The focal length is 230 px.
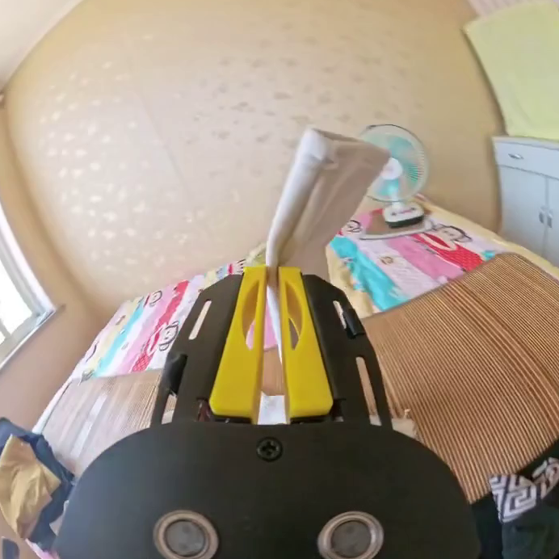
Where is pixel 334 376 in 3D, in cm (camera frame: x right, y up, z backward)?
(1.8, -3.1, -6.8)

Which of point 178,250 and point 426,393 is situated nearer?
point 426,393

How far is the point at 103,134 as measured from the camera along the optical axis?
844 mm

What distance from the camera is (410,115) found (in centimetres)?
88.0

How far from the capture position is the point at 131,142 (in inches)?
35.04

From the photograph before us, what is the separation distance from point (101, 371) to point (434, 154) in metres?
1.958

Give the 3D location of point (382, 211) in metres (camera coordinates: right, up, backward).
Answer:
(0.524, 0.342, -1.054)

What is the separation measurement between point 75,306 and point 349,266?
5.801 ft

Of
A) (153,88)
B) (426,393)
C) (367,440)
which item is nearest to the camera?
(367,440)

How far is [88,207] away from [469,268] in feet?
5.930

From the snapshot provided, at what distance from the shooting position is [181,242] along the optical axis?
115.9 centimetres

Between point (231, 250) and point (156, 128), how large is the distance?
0.757m

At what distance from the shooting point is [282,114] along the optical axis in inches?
35.02

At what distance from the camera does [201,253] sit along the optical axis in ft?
3.903

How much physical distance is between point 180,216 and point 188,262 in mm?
269

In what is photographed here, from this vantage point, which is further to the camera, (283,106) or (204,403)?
(283,106)

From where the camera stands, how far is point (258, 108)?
34.36 inches

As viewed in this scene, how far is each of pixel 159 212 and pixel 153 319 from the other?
0.559 m

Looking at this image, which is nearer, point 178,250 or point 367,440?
point 367,440

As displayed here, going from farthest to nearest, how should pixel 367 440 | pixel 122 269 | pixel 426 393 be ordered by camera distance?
pixel 122 269 > pixel 426 393 > pixel 367 440

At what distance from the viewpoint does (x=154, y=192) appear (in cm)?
102.7

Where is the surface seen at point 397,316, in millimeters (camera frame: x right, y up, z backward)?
(292, -92, -518)

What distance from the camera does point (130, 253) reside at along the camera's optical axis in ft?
3.855
